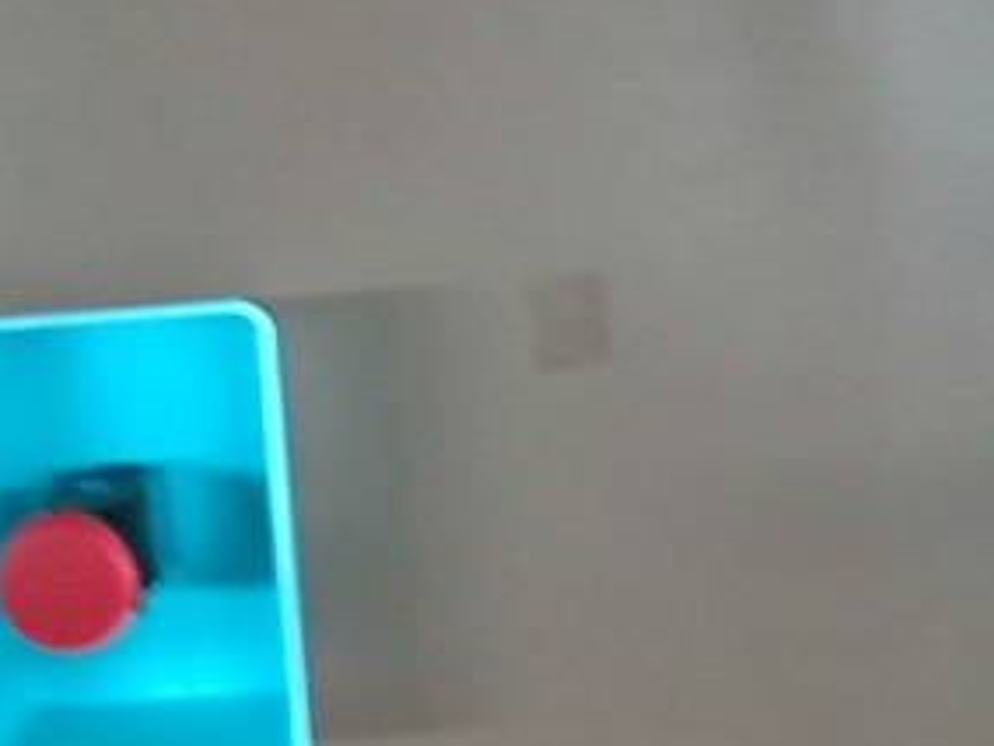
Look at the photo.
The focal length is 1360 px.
- true width of the red button at pixel (64, 576): 38 mm
- estimated depth of the red button at pixel (64, 576): 363 mm
